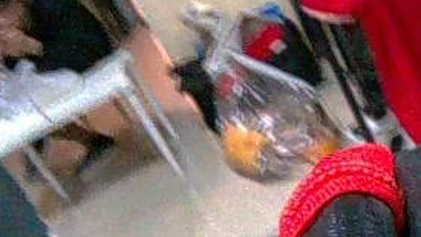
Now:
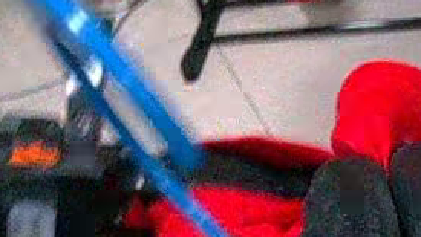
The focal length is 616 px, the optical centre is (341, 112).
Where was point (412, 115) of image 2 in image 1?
moved
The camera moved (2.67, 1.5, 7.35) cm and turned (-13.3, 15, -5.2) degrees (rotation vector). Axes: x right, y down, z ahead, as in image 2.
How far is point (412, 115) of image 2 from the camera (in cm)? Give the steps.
Same point in image 1: it moved, so can't triangulate
Depth: about 11.2 cm
